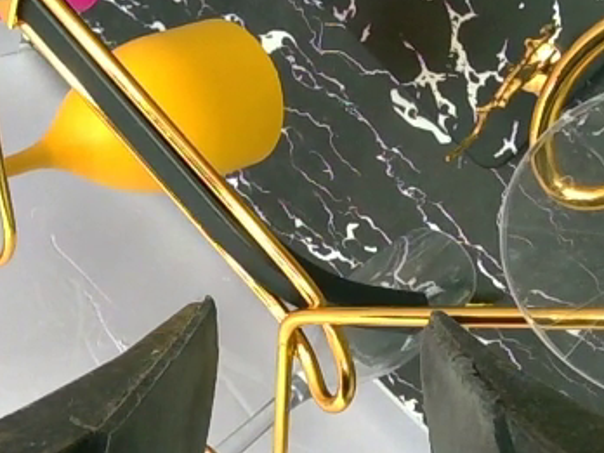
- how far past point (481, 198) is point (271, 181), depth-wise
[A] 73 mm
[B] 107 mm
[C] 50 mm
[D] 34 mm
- B
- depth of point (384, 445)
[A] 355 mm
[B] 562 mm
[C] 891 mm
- B
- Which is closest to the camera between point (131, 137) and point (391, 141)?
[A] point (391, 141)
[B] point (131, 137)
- B
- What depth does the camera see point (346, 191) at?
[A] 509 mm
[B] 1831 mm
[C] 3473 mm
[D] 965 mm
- A
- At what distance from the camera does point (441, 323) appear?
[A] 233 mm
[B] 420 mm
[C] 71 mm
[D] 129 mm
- D
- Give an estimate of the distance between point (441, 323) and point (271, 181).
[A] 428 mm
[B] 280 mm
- A
